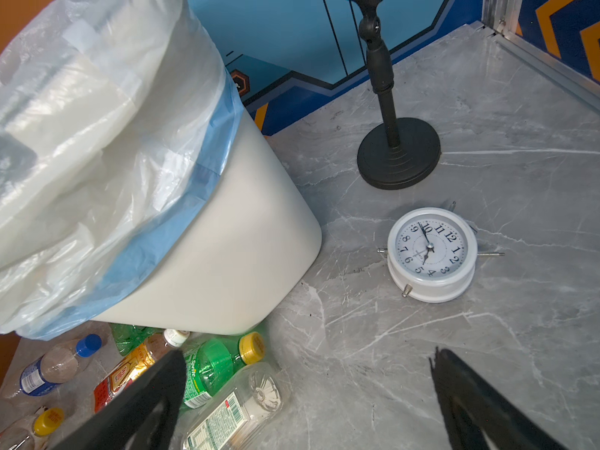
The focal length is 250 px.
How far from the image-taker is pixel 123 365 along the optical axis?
13.87 inches

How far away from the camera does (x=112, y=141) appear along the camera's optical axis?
4.95 inches

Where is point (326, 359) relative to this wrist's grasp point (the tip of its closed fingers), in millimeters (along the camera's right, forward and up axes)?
(28, 196, -95)

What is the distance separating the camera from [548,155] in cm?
27.5

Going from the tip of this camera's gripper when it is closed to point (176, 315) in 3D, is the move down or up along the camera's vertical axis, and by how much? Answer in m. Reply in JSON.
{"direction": "down", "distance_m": 0.030}

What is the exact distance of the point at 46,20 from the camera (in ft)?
0.819

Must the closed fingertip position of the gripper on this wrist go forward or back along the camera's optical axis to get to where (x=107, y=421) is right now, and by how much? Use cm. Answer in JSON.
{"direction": "back", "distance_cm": 2.9}

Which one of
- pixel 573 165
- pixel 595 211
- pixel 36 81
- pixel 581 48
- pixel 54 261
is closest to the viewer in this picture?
pixel 36 81

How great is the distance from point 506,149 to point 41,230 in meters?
0.421

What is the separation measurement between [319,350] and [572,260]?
26.5cm

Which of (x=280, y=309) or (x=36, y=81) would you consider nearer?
(x=36, y=81)

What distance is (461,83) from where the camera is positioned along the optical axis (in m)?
0.370

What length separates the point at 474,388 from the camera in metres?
0.070

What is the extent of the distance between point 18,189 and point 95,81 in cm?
5.2

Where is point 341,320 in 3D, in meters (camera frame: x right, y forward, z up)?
(0.049, 0.302, -0.106)

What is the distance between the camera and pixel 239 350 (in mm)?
296

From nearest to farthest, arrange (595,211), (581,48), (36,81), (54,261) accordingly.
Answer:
(36,81) → (54,261) → (595,211) → (581,48)

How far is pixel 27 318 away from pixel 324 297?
25.7 centimetres

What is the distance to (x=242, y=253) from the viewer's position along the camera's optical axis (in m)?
0.242

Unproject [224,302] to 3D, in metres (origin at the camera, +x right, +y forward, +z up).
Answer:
(-0.078, 0.267, -0.074)

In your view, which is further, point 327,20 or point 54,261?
point 327,20

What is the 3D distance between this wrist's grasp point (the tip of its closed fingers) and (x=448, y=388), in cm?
4.8

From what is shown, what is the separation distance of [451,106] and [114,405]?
0.450m

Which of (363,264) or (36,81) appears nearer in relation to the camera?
(36,81)

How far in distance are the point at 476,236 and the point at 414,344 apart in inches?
5.11

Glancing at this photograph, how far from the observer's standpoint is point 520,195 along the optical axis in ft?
0.889

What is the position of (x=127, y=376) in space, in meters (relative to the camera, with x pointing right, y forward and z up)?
(-0.225, 0.343, -0.185)
